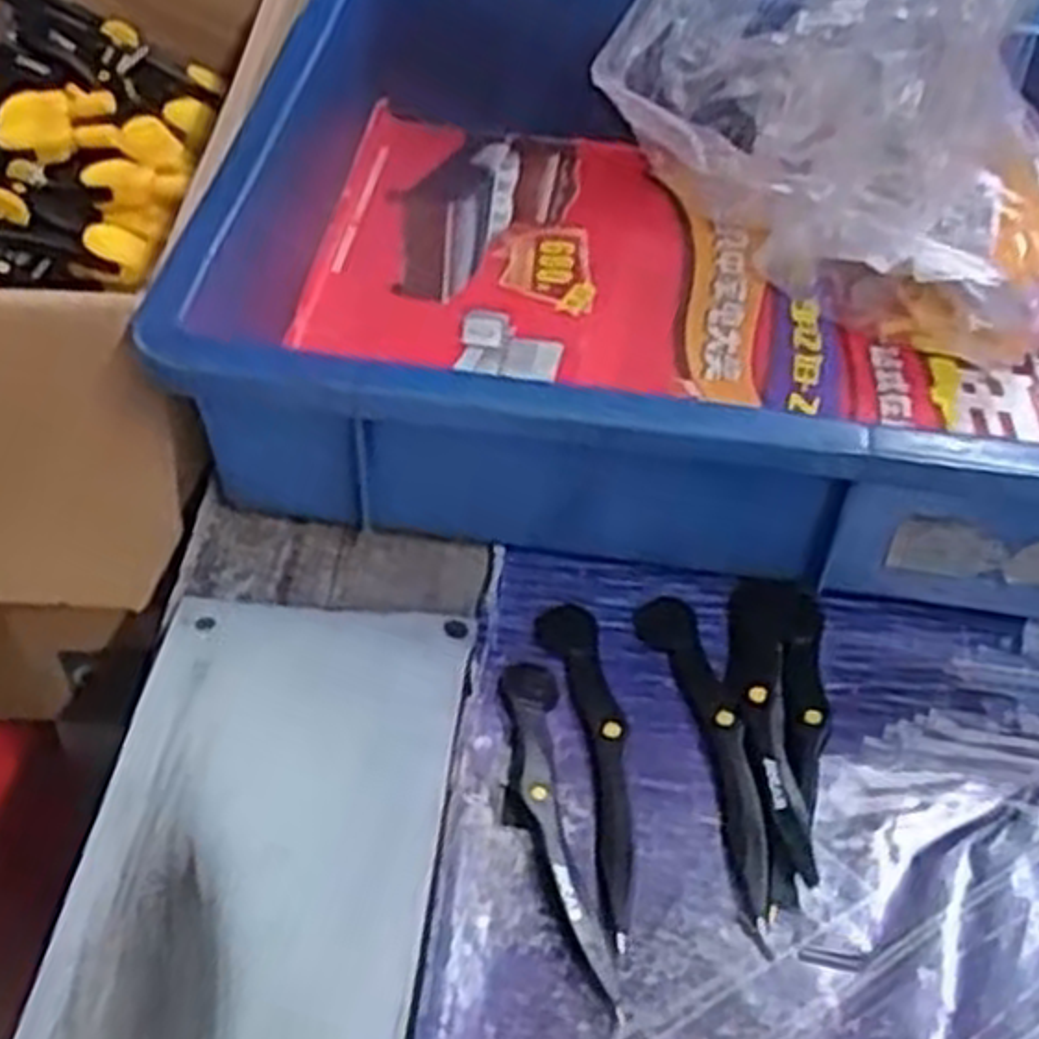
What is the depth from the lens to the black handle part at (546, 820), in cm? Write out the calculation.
Opposite edges: (537, 665), (613, 1020)
Physical span across the view ≈ 10.3 cm
Span in pixels = √((613 - 537)² + (1020 - 665)²) = 363 px
Focal length ≈ 1360 px
Distance = focal length × physical span / span in pixels = 1360 × 10.3 / 363 = 38.6 cm
